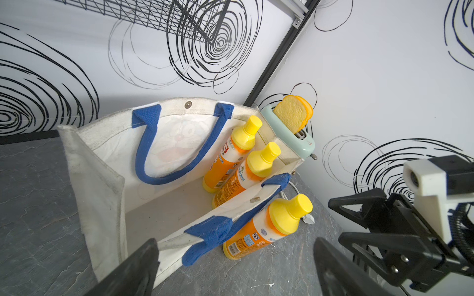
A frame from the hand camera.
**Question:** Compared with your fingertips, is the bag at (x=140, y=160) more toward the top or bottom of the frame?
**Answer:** top

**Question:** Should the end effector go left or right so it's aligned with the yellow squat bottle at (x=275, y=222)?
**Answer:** right

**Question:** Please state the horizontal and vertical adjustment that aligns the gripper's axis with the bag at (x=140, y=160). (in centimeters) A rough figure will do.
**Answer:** left 14, down 4

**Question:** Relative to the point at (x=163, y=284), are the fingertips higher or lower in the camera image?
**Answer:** higher

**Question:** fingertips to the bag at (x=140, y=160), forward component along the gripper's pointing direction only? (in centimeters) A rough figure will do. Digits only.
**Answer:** 16

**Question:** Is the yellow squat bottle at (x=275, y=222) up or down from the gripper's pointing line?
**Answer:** down

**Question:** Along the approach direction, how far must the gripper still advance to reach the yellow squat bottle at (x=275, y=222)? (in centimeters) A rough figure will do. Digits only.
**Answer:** 12

